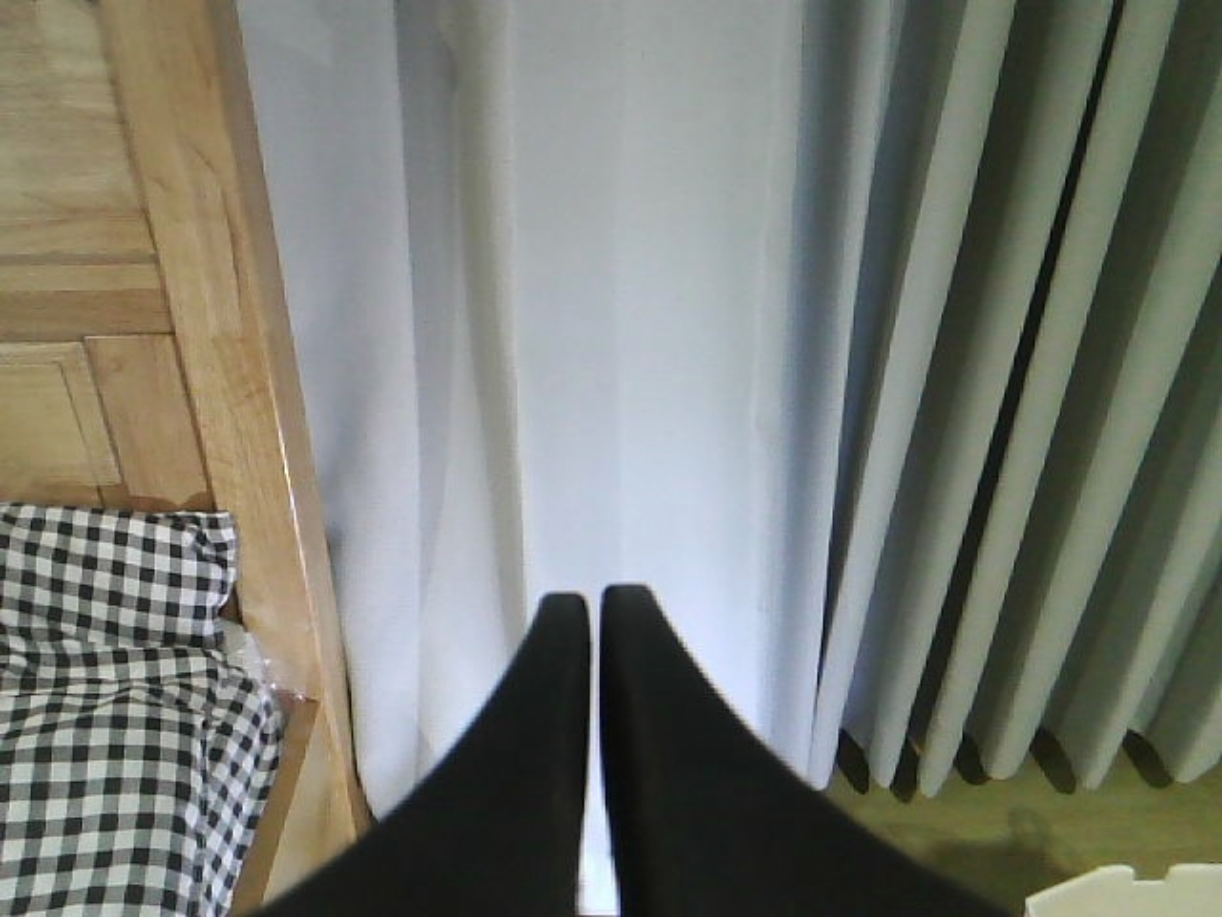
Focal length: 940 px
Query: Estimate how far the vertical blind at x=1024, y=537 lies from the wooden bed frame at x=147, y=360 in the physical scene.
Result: Roughly 93.3 centimetres.
